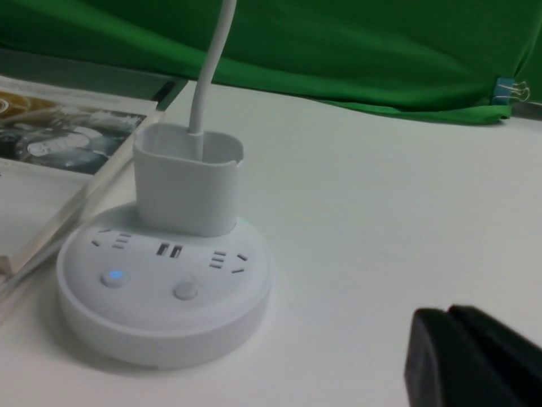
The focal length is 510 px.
### distance camera the spot at [140, 365]
I need it in meters. Format: JSON
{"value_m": 0.280}

### distance camera the spot at [169, 372]
I need it in meters. Format: JSON
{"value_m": 0.280}

### distance camera the spot at [262, 131]
I need it in meters. Format: JSON
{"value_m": 0.530}

### distance camera the spot at [373, 19]
I need it in meters. Format: JSON
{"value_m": 0.558}

